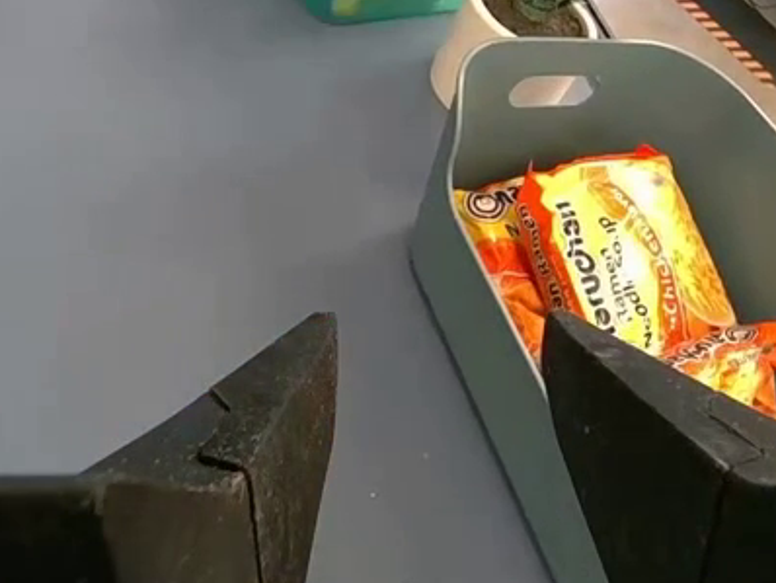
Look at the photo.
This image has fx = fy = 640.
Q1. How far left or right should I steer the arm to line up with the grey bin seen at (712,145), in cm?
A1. 16.5 cm right, roughly.

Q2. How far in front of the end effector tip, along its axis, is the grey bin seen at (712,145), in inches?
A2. 10.0 in forward.

